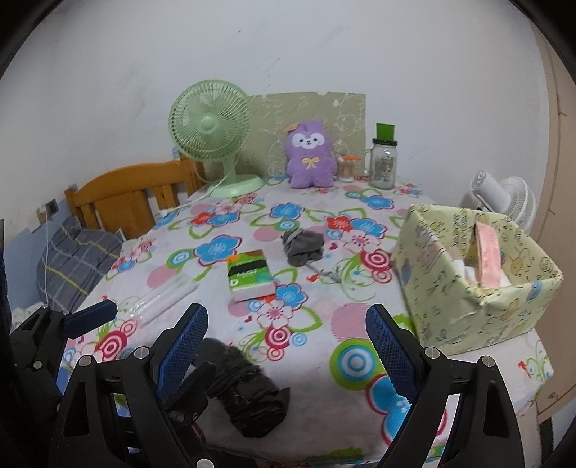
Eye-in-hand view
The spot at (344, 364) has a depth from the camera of 183 mm.
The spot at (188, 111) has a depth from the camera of 423 mm.
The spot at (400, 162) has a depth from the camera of 648 mm.
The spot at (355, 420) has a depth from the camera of 134 mm.
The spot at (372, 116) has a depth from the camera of 582 mm.
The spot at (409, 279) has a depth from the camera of 227 mm.
